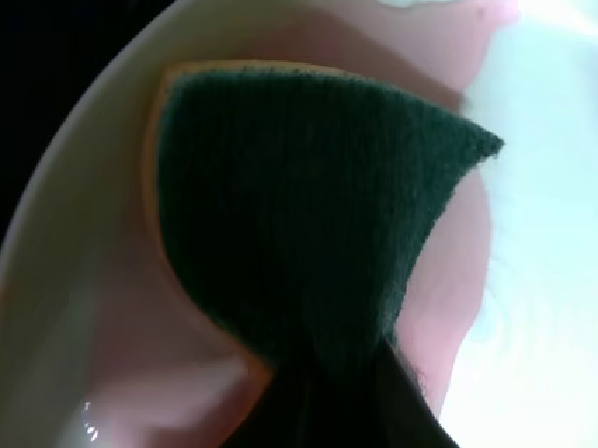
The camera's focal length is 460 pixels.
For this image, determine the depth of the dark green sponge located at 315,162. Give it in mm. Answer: 88 millimetres.
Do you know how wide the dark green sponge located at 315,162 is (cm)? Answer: Probably around 5.7 centimetres.
